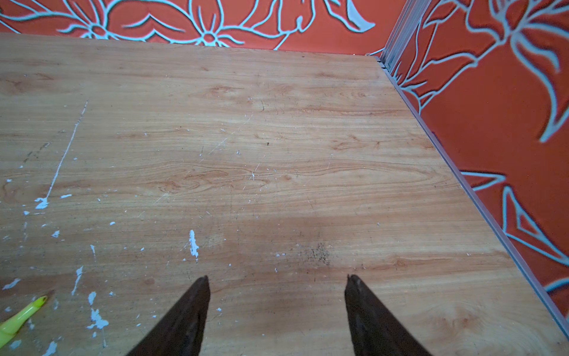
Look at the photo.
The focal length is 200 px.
Report the depth value at pixel x=121, y=53. [m]
Answer:
~0.40 m.
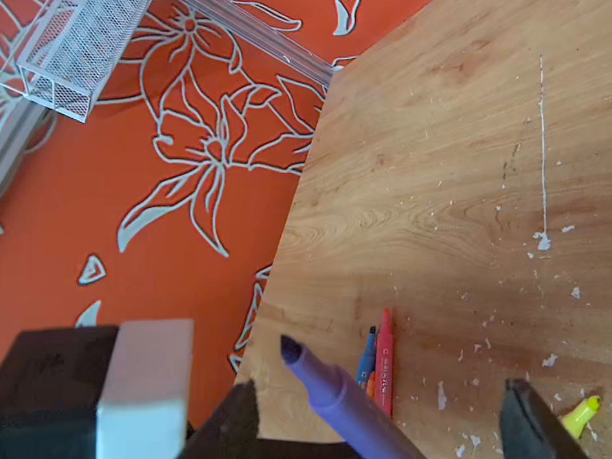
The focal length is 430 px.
Report the depth value at pixel x=237, y=199. [m]
Answer:
~0.84 m.
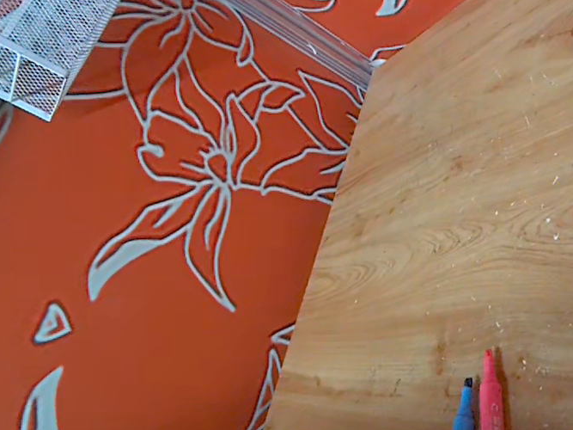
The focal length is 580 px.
Report the depth value at pixel x=490, y=279. [m]
Answer:
~0.44 m.
